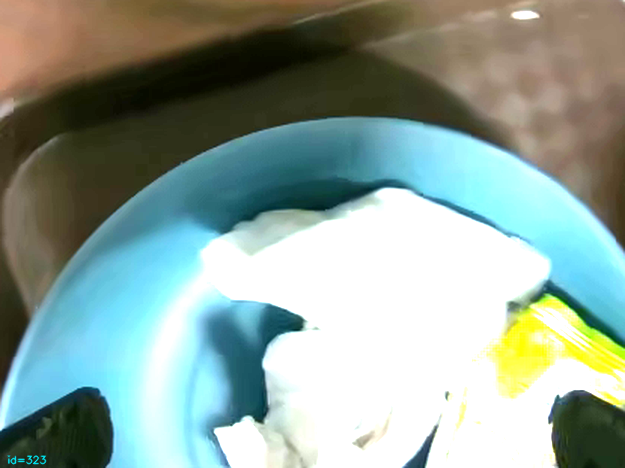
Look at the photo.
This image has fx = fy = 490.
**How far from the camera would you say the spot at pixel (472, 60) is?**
19.2 cm

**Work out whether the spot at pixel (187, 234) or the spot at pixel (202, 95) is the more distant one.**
the spot at pixel (202, 95)

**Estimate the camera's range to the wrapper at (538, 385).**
15.7 cm

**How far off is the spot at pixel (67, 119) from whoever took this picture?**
17.7 cm

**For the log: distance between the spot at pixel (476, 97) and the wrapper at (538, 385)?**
11.0 cm

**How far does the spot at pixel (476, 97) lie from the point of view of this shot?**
19.2 cm

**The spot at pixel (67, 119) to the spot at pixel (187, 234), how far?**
6.9 cm

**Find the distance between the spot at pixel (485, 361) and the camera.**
16.4 cm

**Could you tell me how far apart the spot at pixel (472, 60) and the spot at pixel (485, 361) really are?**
11.5 cm

